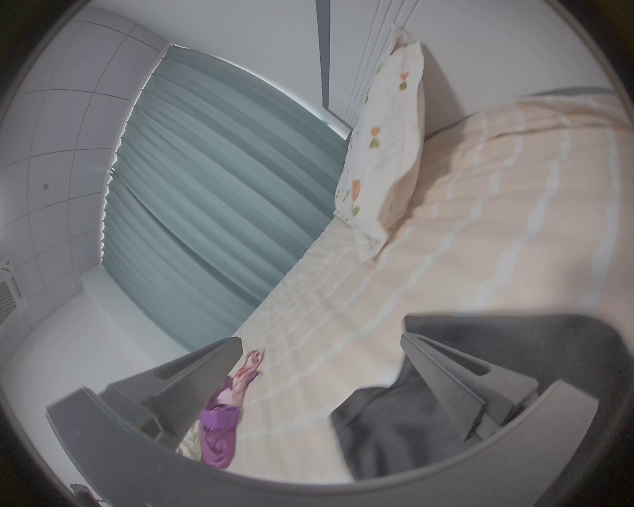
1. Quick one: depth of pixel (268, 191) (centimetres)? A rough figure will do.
123 cm.
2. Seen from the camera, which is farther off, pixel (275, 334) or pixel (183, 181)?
Pixel (183, 181).
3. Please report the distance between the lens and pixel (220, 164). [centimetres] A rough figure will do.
116 cm.
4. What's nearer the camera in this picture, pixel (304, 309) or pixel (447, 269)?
Pixel (447, 269).
